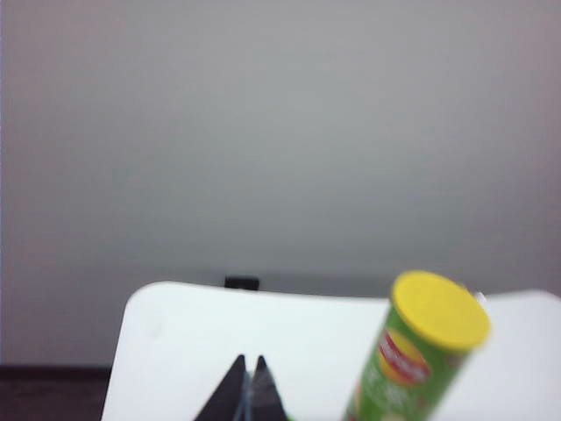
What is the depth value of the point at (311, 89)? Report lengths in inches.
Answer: 30.4 in.
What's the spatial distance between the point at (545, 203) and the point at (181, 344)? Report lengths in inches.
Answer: 37.8 in.
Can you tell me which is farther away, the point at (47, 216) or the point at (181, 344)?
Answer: The point at (47, 216).
